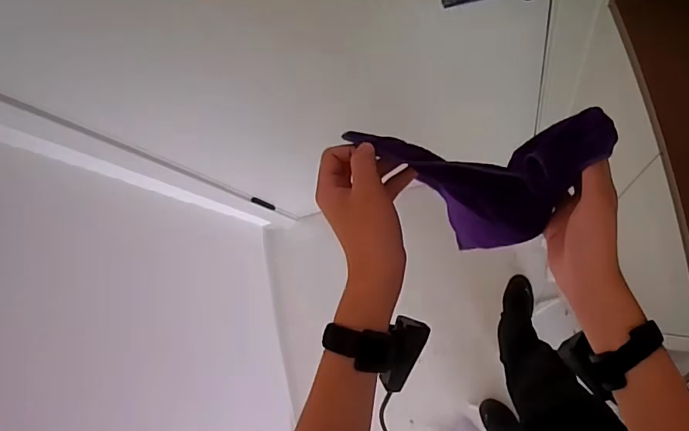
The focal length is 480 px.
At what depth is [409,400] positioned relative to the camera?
4.681 feet

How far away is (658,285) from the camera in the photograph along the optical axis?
55.1cm

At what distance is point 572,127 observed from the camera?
420 mm

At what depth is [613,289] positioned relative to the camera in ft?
1.112

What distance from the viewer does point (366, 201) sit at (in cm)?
40.5

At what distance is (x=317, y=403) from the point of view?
39.7 cm

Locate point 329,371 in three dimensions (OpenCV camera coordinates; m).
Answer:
(-0.016, 0.134, 0.402)

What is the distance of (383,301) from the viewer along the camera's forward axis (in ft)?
1.331

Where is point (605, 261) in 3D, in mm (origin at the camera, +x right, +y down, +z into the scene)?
(211, 32, 347)

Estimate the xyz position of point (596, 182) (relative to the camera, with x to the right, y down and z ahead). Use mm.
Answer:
(213, -36, 371)

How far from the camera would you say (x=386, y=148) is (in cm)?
44.9

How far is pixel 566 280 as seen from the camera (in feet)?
1.217
